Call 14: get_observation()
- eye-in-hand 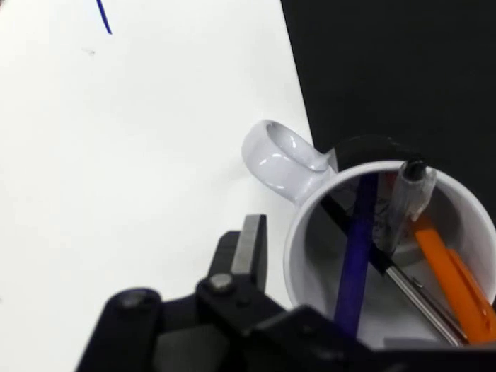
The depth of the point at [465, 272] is 189 millimetres.
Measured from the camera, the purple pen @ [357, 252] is 216 millimetres away.
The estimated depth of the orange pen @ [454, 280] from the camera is 186 millimetres.
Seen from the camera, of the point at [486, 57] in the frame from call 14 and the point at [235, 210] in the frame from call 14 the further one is the point at [235, 210] in the frame from call 14.
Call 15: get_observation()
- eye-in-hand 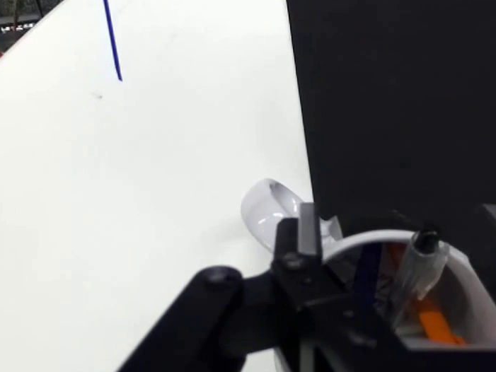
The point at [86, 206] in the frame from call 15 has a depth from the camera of 300 millimetres.
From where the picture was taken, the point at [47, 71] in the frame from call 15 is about 300 millimetres away.
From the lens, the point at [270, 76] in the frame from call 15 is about 277 millimetres away.
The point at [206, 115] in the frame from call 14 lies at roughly 296 millimetres from the camera.
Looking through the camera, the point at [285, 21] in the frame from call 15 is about 274 millimetres away.
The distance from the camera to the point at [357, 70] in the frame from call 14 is 273 millimetres.
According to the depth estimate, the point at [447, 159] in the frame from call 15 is 262 millimetres from the camera.
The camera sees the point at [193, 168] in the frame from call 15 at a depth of 288 millimetres.
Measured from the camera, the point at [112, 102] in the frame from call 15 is 294 millimetres away.
